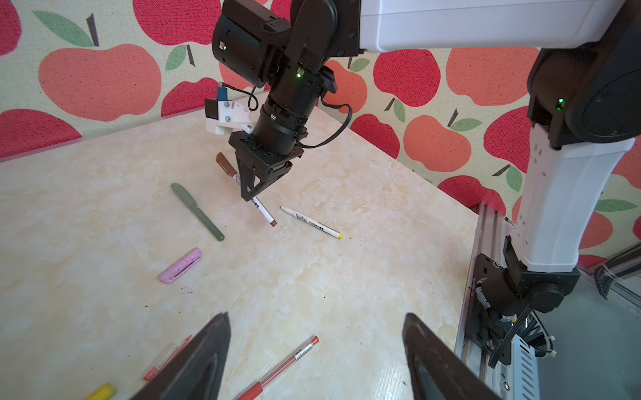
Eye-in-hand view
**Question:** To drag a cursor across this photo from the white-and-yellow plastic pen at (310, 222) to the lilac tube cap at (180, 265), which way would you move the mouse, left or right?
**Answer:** left

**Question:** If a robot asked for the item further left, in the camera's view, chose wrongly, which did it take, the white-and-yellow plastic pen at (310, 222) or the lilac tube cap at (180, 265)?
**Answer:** the white-and-yellow plastic pen

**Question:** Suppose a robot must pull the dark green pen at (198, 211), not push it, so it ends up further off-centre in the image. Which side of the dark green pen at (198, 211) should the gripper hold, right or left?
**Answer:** left

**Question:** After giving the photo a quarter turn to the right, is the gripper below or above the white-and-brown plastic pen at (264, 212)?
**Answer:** below

